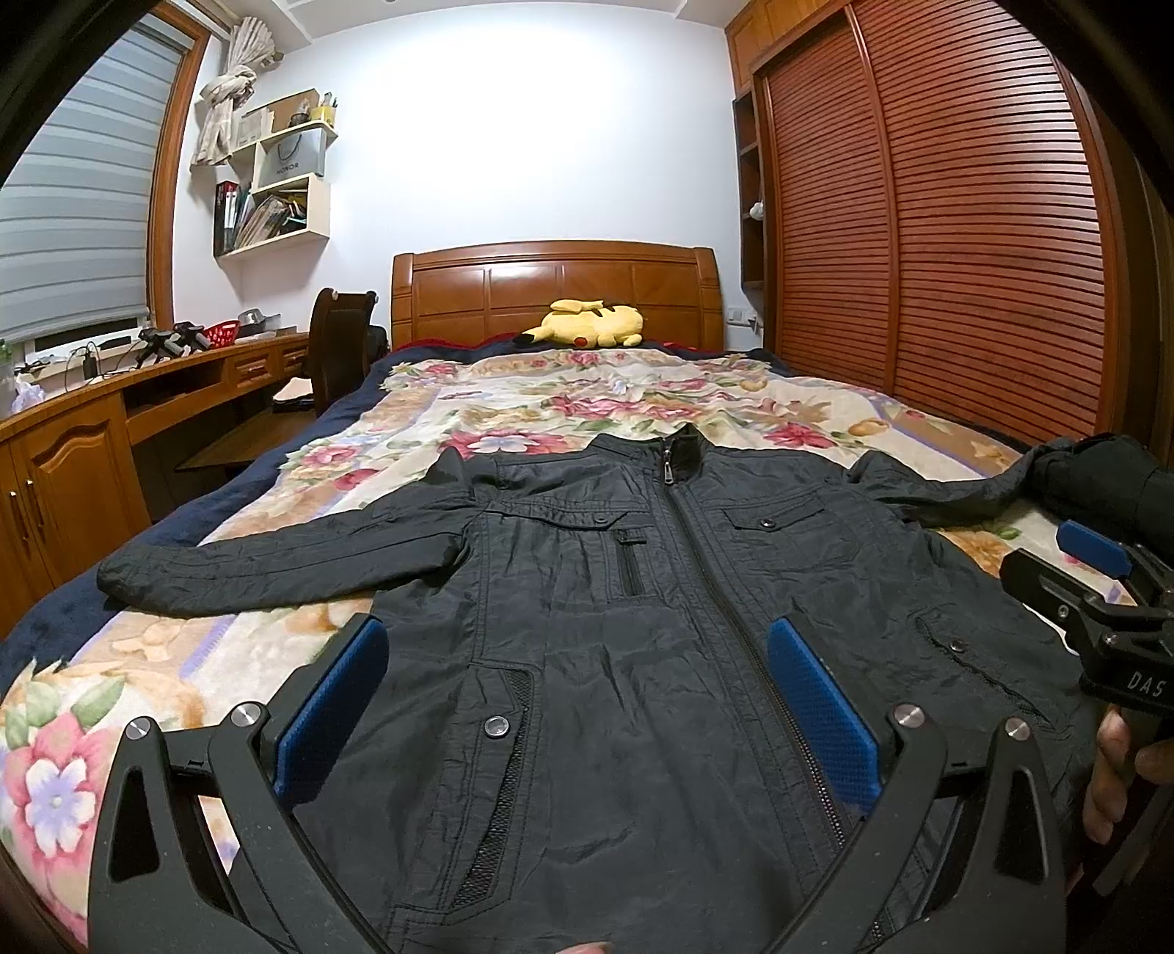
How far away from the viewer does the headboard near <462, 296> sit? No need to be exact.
approximately 163 centimeters
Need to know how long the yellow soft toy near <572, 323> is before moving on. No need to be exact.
approximately 36 centimeters
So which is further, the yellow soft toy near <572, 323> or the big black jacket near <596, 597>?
the yellow soft toy
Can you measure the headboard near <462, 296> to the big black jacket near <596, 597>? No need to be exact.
approximately 164 centimeters
